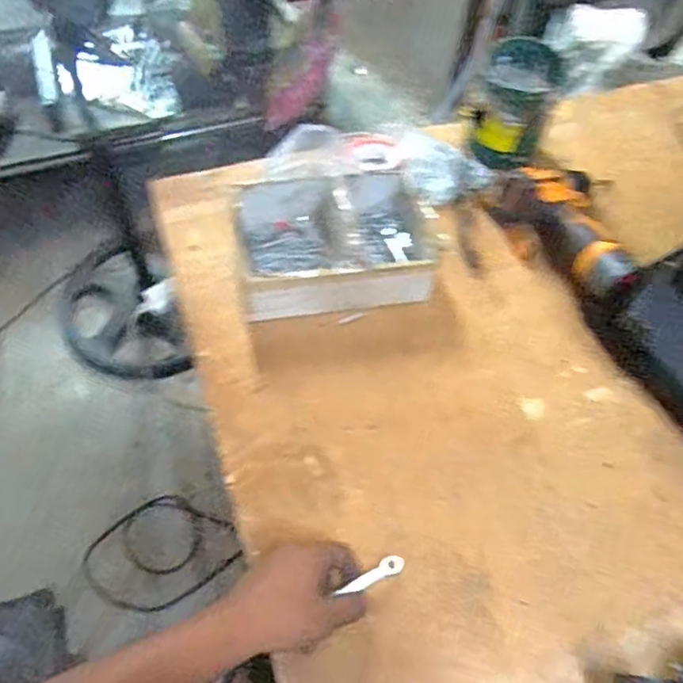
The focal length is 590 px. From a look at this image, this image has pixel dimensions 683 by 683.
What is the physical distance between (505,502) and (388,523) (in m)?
0.12

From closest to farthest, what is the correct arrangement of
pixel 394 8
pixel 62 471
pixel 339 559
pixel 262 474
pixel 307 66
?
pixel 339 559 < pixel 262 474 < pixel 62 471 < pixel 307 66 < pixel 394 8

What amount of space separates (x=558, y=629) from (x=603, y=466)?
6.89 inches

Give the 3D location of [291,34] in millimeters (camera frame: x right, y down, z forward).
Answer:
(-143, -888, 1693)

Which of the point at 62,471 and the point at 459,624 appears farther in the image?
the point at 62,471

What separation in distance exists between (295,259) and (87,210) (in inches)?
54.57

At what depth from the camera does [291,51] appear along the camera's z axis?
164.1cm

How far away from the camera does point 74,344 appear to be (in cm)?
152.9

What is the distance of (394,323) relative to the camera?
0.67 meters

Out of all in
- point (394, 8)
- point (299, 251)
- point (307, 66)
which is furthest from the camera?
point (394, 8)

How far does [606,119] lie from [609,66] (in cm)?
33.9

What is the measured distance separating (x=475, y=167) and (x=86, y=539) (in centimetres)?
112.3

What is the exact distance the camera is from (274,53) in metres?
1.70

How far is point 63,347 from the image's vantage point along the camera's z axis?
1.52 metres

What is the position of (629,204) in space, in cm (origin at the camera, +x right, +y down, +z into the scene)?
(41.3, -19.7, 84.0)

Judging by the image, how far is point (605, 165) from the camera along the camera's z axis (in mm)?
850

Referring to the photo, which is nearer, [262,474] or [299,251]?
[262,474]

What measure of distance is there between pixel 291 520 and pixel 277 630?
10.9cm

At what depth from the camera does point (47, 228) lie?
5.801 feet

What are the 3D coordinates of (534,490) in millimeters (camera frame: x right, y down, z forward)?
(195, 150, 592)

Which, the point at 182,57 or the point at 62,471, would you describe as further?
the point at 182,57

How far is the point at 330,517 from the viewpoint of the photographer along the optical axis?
561 mm

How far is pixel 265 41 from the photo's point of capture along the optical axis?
5.752ft
